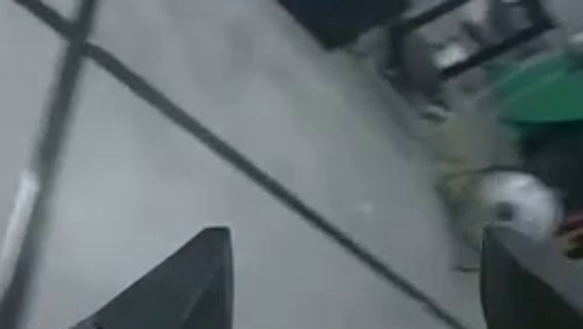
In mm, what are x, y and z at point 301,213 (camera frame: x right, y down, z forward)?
(29, 151, 2221)

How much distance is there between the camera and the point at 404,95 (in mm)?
3335

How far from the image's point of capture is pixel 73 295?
1404 millimetres

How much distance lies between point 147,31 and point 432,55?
1913mm

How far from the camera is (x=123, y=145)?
1667mm

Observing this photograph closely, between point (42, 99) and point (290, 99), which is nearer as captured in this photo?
point (42, 99)

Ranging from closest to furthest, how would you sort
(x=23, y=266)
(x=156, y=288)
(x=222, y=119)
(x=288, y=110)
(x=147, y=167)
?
(x=156, y=288), (x=23, y=266), (x=147, y=167), (x=222, y=119), (x=288, y=110)

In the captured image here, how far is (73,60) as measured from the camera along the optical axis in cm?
162.3

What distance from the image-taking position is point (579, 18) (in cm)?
349.3

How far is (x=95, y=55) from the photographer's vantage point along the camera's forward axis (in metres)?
1.68

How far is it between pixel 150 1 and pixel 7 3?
49.0 cm

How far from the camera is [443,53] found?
3585 mm

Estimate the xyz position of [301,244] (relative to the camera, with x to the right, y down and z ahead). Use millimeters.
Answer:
(28, 239, 2163)

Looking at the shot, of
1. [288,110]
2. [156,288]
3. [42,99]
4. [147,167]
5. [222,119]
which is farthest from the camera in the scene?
[288,110]

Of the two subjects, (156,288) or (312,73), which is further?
(312,73)

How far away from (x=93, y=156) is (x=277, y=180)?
0.70 m

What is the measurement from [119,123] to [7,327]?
57.9cm

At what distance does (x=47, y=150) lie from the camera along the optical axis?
1.47m

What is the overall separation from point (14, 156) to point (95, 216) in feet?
0.72

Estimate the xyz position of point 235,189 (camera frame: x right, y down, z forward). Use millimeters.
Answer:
(-155, 68, 1975)

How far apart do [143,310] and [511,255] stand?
48mm

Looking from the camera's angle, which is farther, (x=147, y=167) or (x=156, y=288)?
(x=147, y=167)

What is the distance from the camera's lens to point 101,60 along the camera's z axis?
169.8cm
